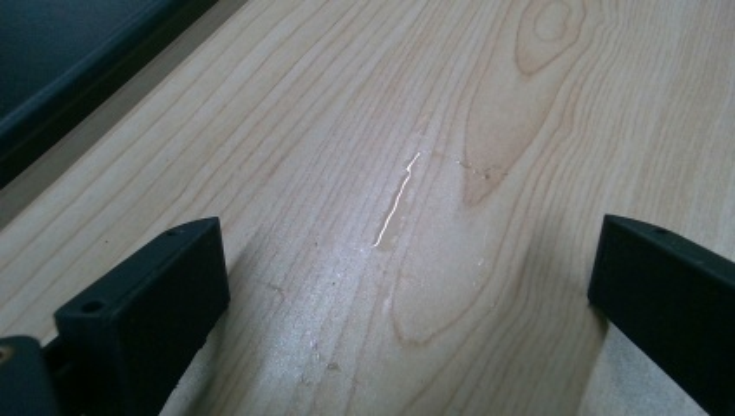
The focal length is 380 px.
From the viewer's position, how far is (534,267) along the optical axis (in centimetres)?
13.0

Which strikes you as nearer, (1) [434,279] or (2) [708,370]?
(2) [708,370]

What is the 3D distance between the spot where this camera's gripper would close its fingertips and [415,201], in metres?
0.030

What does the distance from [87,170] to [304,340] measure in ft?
0.358

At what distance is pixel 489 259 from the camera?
0.432 feet

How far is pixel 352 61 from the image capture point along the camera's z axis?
0.565 feet

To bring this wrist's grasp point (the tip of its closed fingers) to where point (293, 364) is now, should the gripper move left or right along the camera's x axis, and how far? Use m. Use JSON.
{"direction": "left", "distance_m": 0.032}

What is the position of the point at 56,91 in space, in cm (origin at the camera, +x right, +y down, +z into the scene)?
(-12.5, -4.7, 15.0)

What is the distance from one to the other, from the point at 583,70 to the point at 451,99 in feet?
0.217

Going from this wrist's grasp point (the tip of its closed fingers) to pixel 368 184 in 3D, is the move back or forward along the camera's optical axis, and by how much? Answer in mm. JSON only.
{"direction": "forward", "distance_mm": 31}

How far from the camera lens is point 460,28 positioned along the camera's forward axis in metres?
0.184

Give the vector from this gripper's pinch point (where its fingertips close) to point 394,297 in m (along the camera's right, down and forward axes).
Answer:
(-0.001, 0.022, 0.011)

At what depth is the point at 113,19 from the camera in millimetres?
169

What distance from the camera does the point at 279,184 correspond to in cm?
14.4

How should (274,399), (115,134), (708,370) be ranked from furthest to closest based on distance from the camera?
(115,134), (274,399), (708,370)

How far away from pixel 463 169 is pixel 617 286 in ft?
0.234

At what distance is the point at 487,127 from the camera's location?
0.157 meters

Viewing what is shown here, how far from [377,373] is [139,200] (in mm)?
106

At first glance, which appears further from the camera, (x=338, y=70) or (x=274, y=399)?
(x=338, y=70)

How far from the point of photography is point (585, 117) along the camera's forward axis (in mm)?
160

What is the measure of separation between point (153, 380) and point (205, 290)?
0.022 m

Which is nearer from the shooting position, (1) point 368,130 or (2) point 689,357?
(2) point 689,357

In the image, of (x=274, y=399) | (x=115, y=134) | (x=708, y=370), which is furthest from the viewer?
(x=115, y=134)

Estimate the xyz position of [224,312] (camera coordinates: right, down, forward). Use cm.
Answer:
(-3.9, 2.8, 10.2)

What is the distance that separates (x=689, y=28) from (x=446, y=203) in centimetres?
16.4

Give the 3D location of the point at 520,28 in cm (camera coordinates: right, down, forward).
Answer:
(7.6, -8.9, 18.5)

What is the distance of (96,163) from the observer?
148 mm
